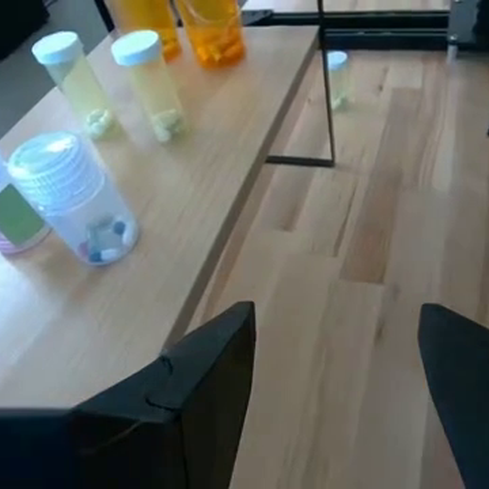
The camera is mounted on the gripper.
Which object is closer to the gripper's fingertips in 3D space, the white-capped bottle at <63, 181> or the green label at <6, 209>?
The white-capped bottle.
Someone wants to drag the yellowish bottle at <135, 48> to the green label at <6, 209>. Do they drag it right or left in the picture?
Left.
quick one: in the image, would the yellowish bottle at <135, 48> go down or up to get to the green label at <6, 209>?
Down.
